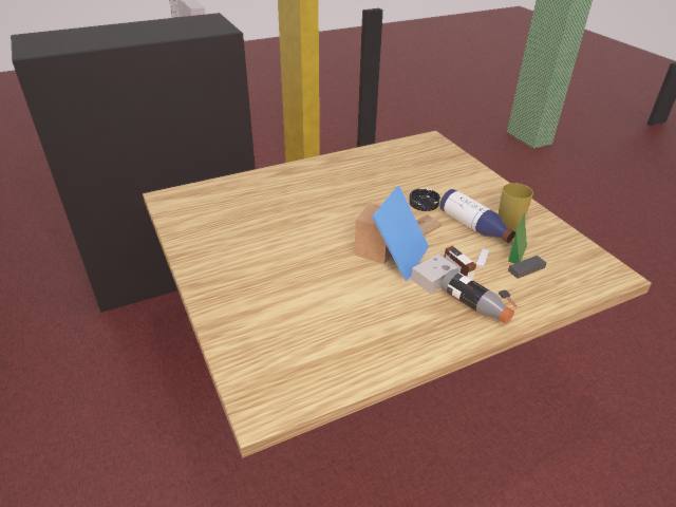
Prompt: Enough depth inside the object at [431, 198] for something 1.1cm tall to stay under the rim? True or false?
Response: True

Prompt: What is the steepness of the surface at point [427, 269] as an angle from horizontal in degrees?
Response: 1

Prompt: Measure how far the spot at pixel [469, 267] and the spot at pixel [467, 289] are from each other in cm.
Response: 7.4

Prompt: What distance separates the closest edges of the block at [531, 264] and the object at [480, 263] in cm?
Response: 5.0

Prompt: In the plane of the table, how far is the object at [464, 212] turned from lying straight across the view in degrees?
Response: 53

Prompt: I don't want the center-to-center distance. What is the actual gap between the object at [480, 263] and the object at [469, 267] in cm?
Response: 3.2

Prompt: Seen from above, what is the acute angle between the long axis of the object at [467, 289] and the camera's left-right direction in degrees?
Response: 47

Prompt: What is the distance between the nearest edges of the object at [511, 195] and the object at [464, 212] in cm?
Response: 0.8

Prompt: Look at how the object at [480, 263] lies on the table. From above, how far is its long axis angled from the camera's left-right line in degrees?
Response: 66

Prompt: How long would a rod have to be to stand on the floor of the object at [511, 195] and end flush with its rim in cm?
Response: 9.7

